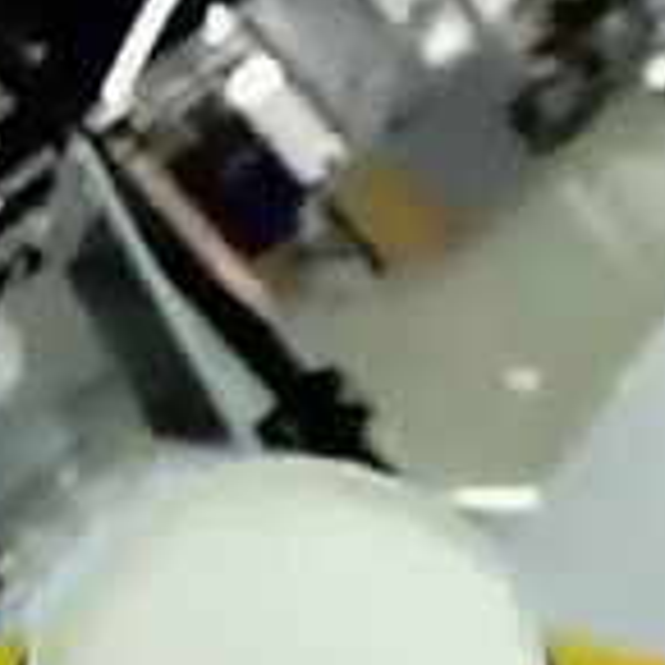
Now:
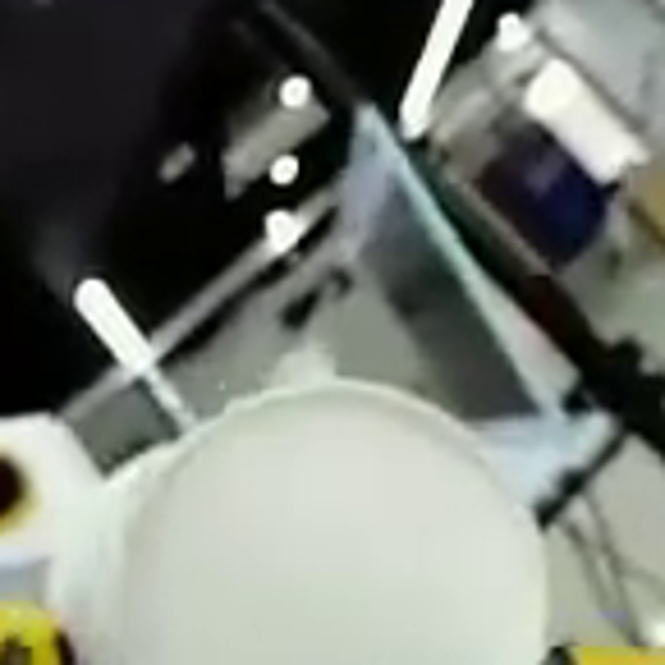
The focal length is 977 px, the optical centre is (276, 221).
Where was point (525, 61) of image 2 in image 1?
[229, 52]
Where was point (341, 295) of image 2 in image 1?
[30, 273]
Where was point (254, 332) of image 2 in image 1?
out of view
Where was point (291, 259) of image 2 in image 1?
out of view
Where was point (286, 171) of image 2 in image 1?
out of view
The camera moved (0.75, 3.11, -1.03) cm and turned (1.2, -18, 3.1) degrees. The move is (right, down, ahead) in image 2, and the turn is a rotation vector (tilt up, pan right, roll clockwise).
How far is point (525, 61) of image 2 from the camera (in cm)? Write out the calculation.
Same point in image 1: (229, 52)
Lens distortion: too large to triangulate
Depth ≈ 602.3 cm
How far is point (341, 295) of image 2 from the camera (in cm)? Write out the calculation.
Same point in image 1: (30, 273)
Lens distortion: small
Corrected for the turn = (30, 273) rotated by (-1.2, 18, -3.1) degrees = (345, 297)
Shift in x = 345 − 341 = 4 px, too small to triangulate
Depth ≈ 619.0 cm
